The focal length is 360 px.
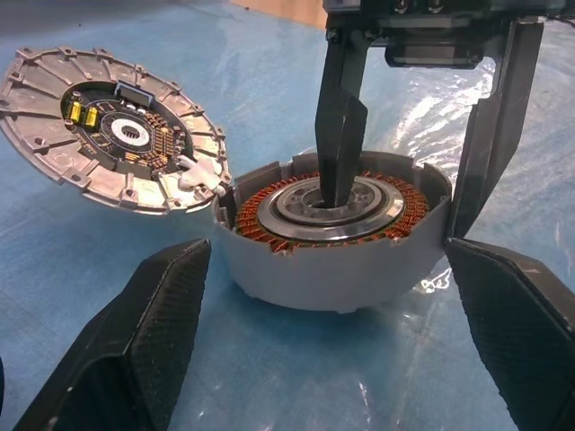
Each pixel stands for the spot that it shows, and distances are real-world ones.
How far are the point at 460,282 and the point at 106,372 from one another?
8.3 cm

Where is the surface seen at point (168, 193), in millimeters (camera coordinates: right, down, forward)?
(-47, -10, 140)

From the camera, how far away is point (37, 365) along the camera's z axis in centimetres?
11.7

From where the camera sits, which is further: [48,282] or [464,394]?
[48,282]

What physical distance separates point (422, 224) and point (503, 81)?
0.168 feet

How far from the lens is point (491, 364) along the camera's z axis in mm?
78

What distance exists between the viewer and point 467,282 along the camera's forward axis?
3.47 inches

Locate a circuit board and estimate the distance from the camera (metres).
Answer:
(112,130), 0.144 metres

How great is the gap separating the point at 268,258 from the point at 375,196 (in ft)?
0.18

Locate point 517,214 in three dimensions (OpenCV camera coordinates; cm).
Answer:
(13.2, -0.3, 20.3)

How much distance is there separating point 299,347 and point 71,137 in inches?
4.51

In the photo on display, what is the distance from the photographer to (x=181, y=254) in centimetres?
8.5

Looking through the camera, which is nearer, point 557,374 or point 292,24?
point 557,374

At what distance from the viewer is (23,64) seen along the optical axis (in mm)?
136

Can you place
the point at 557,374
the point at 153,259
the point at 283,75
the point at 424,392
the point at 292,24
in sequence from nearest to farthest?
the point at 557,374
the point at 153,259
the point at 424,392
the point at 283,75
the point at 292,24

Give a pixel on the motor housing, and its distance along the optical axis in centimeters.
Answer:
(331, 234), 12.5 centimeters

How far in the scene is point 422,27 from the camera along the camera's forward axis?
121 millimetres

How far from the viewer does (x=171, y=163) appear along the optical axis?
0.15m

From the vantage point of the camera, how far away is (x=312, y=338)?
0.435ft
